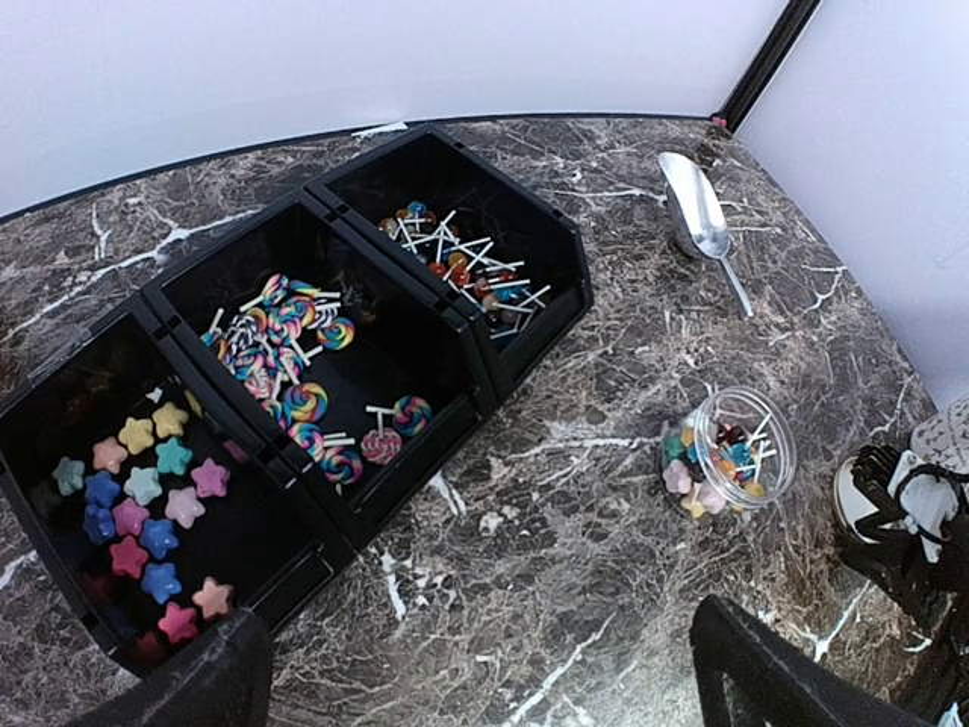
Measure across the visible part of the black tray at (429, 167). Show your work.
Physical size ≈ 18.0 cm
Edge pixels: (384, 144), (559, 337)
Size in pixels = sqrt((559 - 384)^2 + (337 - 144)^2) = 261 px
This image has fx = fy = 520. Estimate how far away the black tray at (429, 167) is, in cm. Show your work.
Depth = focal length * physical size / size in pixels = 520 * 18.0 / 261 = 35.9 cm
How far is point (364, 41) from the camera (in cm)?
40.3
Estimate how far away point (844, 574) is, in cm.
33.9
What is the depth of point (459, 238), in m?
0.40
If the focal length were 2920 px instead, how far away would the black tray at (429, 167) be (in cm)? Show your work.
Depth = focal length * physical size / size in pixels = 2920 * 18.0 / 261 = 201.4 cm
